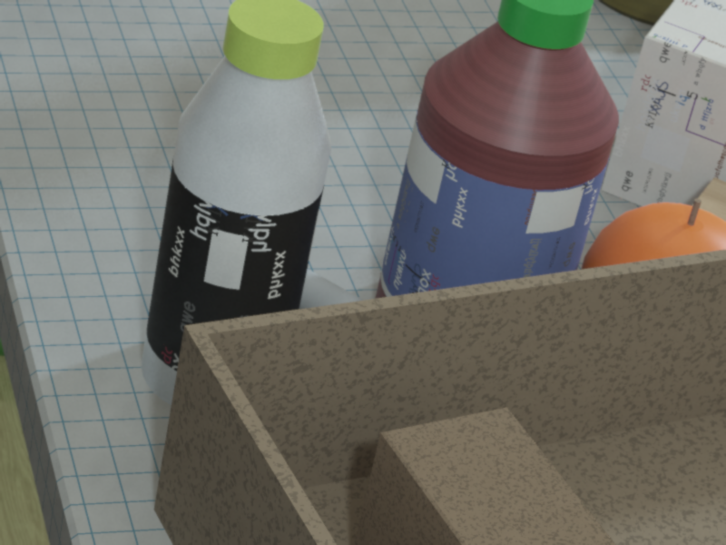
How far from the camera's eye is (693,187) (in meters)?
0.927

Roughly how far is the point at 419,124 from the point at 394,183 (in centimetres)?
12.6

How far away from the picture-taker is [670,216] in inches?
32.59

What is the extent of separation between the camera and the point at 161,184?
89.4 centimetres

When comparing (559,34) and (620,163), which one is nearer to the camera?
(559,34)

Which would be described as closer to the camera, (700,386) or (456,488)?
(456,488)

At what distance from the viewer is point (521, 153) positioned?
77.3 centimetres

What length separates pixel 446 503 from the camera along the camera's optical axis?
0.683 meters

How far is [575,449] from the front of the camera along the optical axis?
2.637ft

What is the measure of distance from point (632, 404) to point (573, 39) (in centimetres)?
13.1

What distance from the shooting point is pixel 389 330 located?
0.734 metres

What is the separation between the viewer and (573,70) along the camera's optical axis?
0.780 m

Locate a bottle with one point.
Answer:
(503,155)

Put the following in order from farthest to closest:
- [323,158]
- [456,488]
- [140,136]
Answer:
1. [140,136]
2. [323,158]
3. [456,488]

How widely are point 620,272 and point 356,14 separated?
0.981ft

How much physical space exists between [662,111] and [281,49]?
247 millimetres

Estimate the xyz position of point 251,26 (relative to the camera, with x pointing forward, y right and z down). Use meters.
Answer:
(0.718, -0.034, -0.076)

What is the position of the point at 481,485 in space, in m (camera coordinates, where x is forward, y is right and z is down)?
(0.692, 0.035, 0.063)
